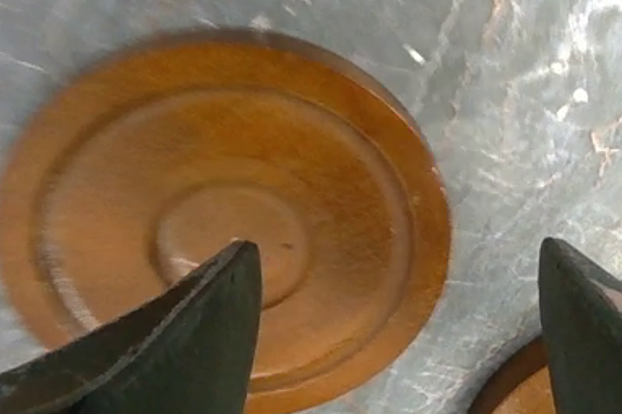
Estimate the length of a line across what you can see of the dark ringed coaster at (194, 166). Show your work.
Physical size: about 10.7 cm
Edge pixels: (17, 140), (444, 288)
Size in the image = sqrt((444 - 17)^2 + (288 - 140)^2) = 452 px
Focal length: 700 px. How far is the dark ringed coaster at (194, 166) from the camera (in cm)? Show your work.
Depth = focal length * physical size / size in the image = 700 * 10.7 / 452 = 16.6 cm
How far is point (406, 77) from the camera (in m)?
0.167
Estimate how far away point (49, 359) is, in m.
0.088
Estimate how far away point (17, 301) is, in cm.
16.9
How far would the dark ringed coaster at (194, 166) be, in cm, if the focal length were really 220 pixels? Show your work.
Depth = focal length * physical size / size in the image = 220 * 10.7 / 452 = 5.2 cm
